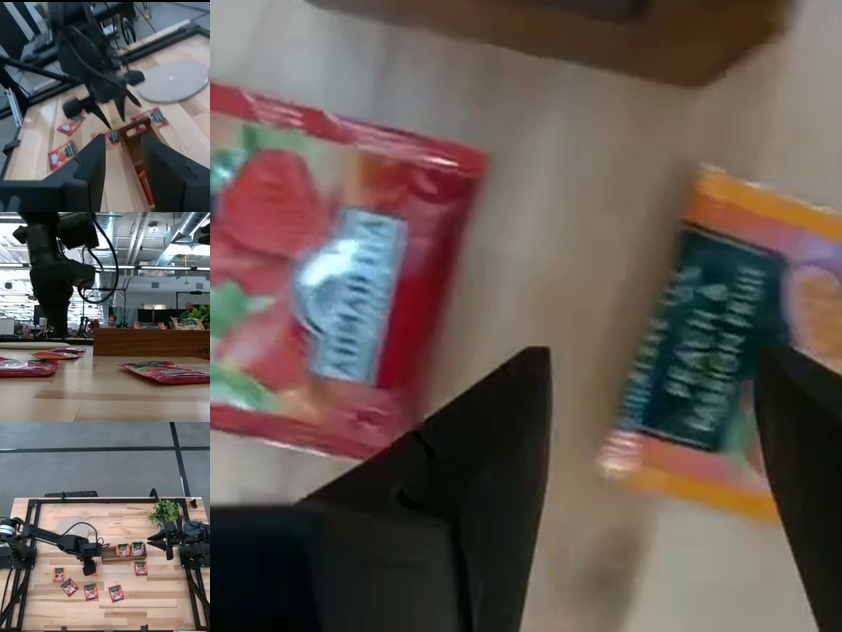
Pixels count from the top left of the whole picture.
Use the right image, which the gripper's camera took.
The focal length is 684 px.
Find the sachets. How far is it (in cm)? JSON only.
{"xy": [257, 254], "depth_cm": 12.8}
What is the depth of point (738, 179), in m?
0.138
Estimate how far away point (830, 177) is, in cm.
14.0
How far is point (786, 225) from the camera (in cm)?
13.9
